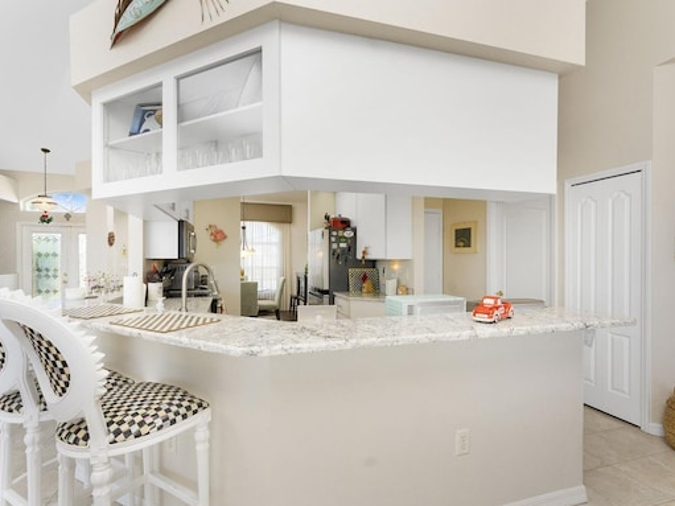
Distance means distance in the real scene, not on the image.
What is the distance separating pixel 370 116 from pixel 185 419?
143 centimetres

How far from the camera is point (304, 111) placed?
1.61m

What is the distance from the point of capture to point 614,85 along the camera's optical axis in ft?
10.5

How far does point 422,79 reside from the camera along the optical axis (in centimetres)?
181

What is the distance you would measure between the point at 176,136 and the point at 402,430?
1.68m

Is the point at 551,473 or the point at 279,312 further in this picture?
the point at 279,312

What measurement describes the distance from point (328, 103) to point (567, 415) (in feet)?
6.38

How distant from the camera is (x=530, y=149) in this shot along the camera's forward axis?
2002mm

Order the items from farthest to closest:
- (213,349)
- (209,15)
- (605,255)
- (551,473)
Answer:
(605,255) → (551,473) → (209,15) → (213,349)

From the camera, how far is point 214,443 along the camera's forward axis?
1649 mm

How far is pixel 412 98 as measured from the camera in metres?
1.79

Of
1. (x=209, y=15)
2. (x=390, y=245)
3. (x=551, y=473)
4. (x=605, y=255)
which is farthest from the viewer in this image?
(x=390, y=245)

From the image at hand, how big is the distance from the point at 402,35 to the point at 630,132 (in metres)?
2.40

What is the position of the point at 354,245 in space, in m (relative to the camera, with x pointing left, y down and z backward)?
(-0.22, -0.10, -5.06)

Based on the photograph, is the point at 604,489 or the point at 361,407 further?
the point at 604,489

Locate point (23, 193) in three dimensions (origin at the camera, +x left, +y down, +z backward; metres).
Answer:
(5.88, -1.11, -7.34)

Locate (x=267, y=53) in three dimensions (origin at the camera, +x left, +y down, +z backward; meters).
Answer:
(0.29, -0.81, -1.62)

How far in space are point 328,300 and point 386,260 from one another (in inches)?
37.9

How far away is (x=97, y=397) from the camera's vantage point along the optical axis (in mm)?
1207

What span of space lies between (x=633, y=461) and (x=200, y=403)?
8.88 ft

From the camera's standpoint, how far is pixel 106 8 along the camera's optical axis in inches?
78.5

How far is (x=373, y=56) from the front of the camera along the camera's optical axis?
1734 mm

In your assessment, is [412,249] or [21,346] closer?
[21,346]
